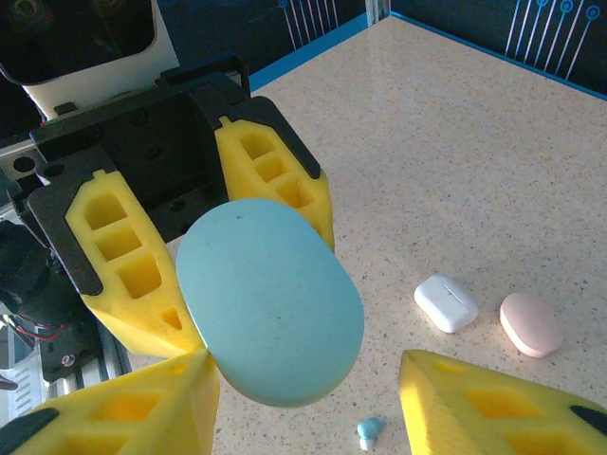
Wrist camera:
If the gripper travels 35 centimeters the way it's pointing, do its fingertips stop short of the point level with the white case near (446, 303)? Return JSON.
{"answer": false}
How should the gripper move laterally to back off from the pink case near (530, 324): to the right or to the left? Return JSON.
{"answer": "left"}
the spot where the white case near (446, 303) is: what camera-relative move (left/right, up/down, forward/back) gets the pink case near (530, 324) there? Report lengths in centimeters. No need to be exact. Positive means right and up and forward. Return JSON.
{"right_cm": -6, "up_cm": 1, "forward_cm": 3}
